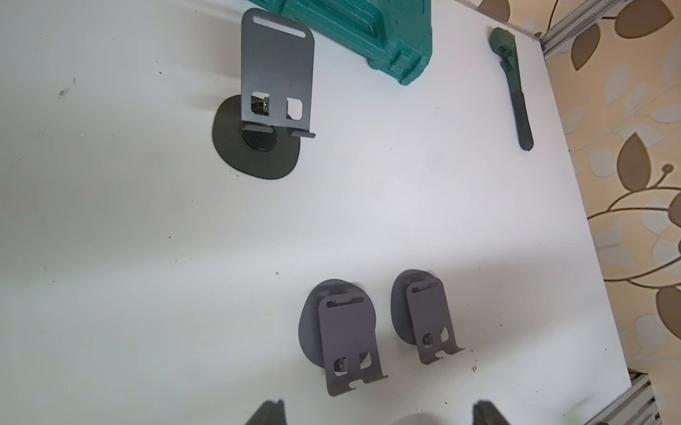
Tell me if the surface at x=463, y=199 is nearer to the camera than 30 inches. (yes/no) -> yes
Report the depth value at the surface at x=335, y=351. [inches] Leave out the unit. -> 11.5
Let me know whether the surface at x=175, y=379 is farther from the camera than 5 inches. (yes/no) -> yes
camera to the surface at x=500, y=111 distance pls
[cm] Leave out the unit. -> 55.3
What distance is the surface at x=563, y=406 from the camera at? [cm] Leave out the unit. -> 42.3
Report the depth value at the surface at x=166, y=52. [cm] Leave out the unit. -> 33.3
